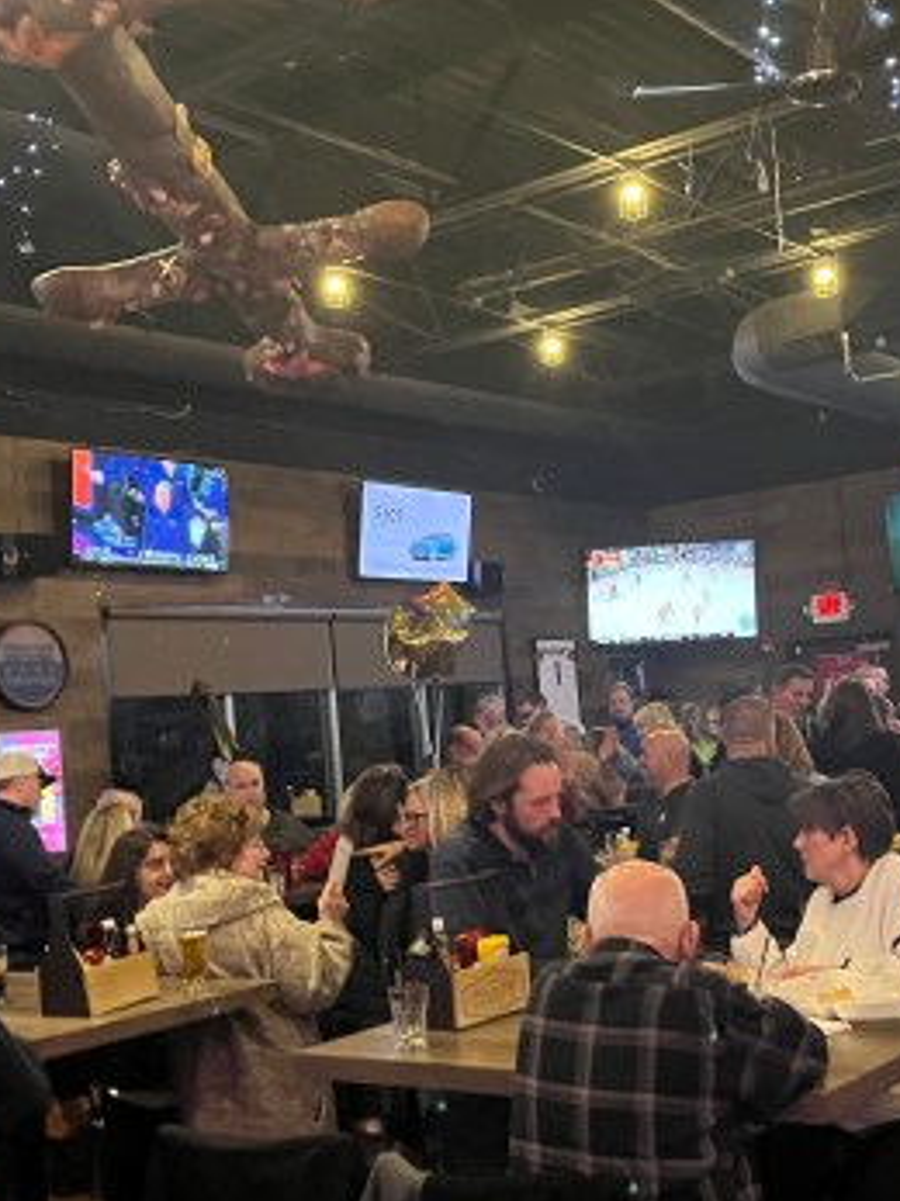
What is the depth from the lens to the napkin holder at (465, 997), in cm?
363.9
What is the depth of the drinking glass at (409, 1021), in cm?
352.0
